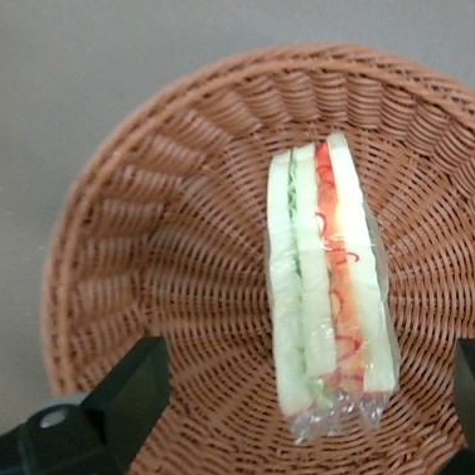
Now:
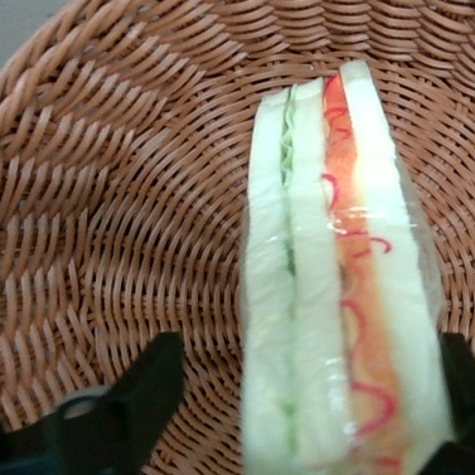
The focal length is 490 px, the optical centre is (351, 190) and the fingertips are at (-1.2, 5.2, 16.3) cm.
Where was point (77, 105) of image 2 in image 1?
[148, 163]
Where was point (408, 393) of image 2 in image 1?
[367, 338]
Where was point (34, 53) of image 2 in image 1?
[125, 132]
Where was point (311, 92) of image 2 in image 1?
[307, 155]
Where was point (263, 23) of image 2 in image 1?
[274, 106]
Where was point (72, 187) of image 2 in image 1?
[140, 218]
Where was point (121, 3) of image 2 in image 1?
[184, 100]
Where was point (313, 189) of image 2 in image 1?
[310, 222]
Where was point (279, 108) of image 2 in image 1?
[285, 166]
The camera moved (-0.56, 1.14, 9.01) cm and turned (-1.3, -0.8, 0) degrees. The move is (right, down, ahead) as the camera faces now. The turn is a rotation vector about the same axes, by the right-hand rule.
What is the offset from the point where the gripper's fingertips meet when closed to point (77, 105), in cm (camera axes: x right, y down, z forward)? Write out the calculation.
Same point in image 1: (148, 163)
Lens distortion: small
With the camera's turn undone = (148, 163) rotated by (1.3, 0.8, 0) degrees = (156, 152)
Disparity in x = 156 - 77 = 79 px
Pixels from centre = 156 - 351 = -195 px
Depth = (focal length * move right - pixels from centre * move ahead) / disparity = (490 * (-0.56) - (-195) * 9.01) / 79 = (-274.4 - (-1756.95)) / 79 = 1482.55 / 79 = 18.8 cm
Right of the camera = (x - centre x) * depth / focal length = (77 - 351) * 18.8 / 490 = -10.5 cm
Down from the camera = (y - centre y) * depth / focal length = (105 - 190) * 18.8 / 490 = -3.3 cm
From the fingertips = (right, down, depth) - fingertips = (-10.5, -3.3, 18.8) - (-1.2, 5.2, 16.3) = (-9.3, -8.5, 2.5) cm
Would the fingertips close on that exact spot? no
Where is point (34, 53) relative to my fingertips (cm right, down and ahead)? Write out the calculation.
Same point in image 1: (125, 132)
Lens distortion: small
With the camera's turn undone = (125, 132) rotated by (1.3, 0.8, 0) degrees = (133, 121)
Disparity in x = 133 - 34 = 99 px
Pixels from centre = 133 - 351 = -218 px
Depth = (focal length * move right - pixels from centre * move ahead) / disparity = (490 * (-0.56) - (-218) * 9.01) / 99 = (-274.4 - (-1964.18)) / 99 = 1689.78 / 99 = 17.1 cm
Right of the camera = (x - centre x) * depth / focal length = (34 - 351) * 17.1 / 490 = -11.1 cm
Down from the camera = (y - centre y) * depth / focal length = (53 - 190) * 17.1 / 490 = -4.8 cm
From the fingertips = (right, down, depth) - fingertips = (-11.1, -4.8, 17.1) - (-1.2, 5.2, 16.3) = (-9.9, -10.0, 0.8) cm
Would the fingertips close on that exact spot? no
